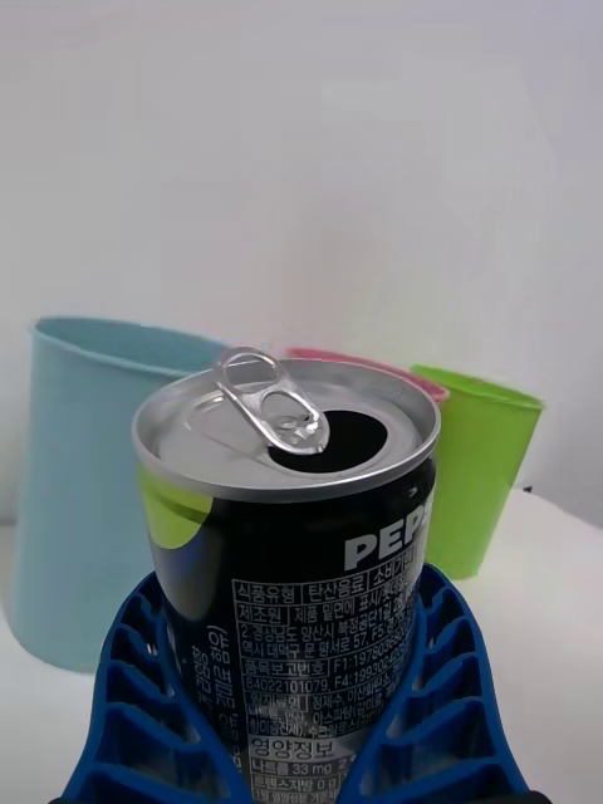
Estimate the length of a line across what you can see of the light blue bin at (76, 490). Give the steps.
True span: about 25.7 cm
Edges: (28, 651), (132, 324)
Span in the image = sqrt((132 - 28)^2 + (651 - 324)^2) = 343 px
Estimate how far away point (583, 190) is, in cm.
75.6
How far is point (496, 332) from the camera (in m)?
0.76
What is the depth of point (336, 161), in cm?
53.6
